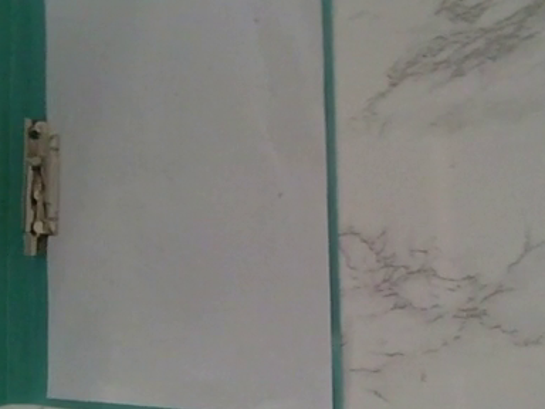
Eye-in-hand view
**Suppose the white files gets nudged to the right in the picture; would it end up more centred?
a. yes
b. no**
a

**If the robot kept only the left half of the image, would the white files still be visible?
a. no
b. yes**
b

